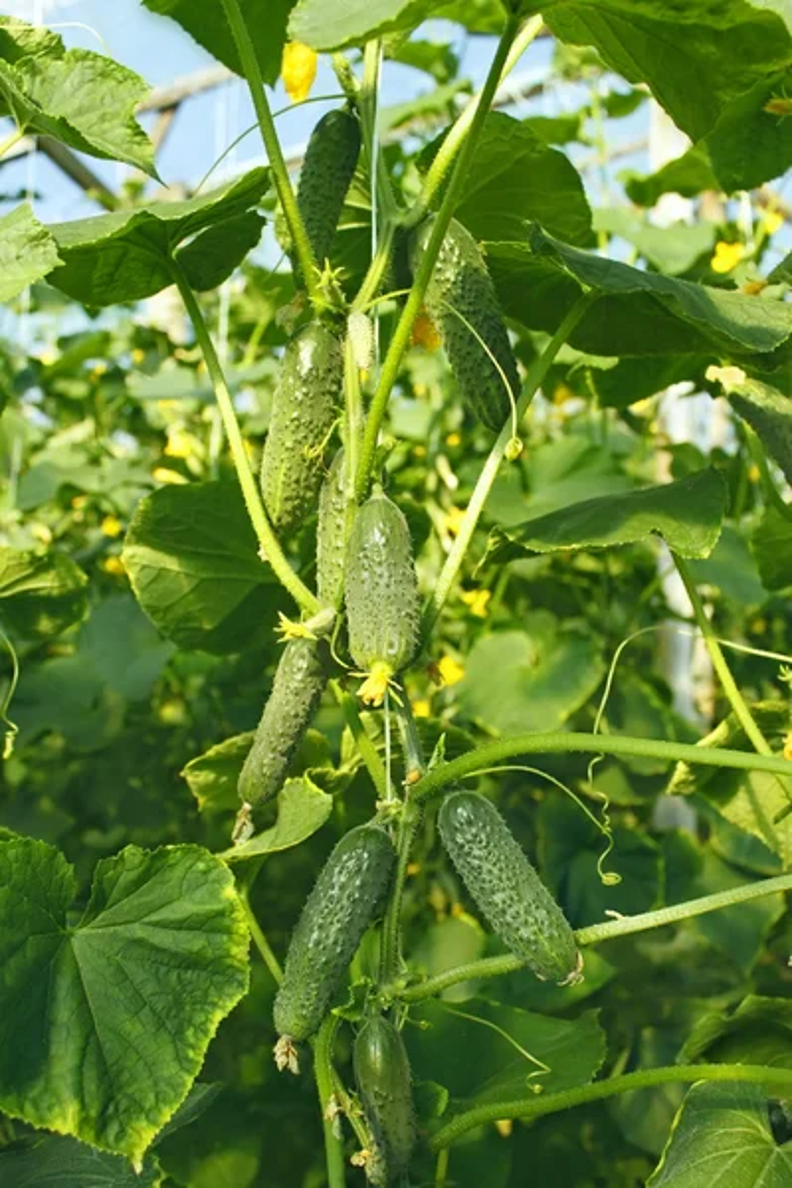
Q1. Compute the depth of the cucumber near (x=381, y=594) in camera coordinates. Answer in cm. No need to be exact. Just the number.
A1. 95

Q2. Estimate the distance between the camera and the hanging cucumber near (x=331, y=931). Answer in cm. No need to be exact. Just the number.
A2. 96

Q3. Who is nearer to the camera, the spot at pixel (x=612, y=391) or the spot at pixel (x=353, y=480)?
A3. spot at pixel (x=353, y=480)

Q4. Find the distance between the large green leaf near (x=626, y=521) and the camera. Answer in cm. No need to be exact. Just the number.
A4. 107

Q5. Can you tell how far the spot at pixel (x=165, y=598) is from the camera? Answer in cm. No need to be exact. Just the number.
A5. 124

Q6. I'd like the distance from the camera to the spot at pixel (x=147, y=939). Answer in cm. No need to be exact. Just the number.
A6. 98

